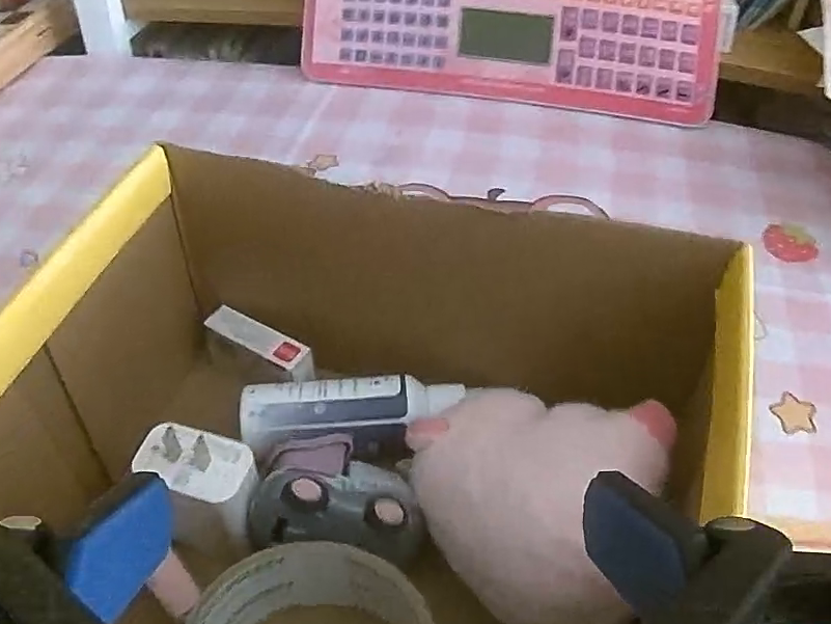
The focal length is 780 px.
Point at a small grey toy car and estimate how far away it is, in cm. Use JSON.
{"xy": [338, 507], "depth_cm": 27.3}
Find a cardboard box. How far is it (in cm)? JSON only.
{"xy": [732, 356], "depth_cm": 22.2}
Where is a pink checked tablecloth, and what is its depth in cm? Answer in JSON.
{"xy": [6, 190], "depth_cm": 52.0}
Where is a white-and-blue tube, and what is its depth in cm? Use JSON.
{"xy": [338, 403], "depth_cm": 31.9}
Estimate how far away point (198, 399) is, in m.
0.37
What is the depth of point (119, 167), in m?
0.53
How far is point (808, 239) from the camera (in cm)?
43.5
